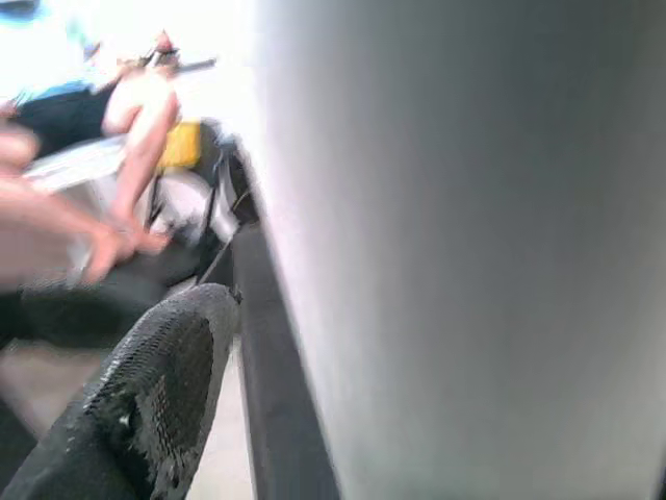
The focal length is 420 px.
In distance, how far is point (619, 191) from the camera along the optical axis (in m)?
0.08

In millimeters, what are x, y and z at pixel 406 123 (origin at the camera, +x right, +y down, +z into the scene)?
(16, -27, 92)

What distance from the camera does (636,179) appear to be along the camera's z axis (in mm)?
79

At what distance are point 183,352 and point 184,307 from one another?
0.01 metres

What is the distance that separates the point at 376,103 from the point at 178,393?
7.1cm

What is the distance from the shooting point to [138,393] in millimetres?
61

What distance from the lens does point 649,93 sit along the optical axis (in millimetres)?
79

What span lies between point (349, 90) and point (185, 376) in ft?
0.23

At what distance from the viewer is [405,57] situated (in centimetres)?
8.9

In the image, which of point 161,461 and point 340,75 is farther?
point 340,75

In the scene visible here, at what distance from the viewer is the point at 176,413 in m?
0.07

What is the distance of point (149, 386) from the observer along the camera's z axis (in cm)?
6.3

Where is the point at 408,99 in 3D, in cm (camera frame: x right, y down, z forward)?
(1.6, -3.1, 9.0)

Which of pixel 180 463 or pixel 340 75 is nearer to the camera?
pixel 180 463

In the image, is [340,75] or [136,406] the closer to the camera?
[136,406]

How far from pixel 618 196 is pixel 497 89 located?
31 mm

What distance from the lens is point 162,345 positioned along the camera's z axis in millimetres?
70
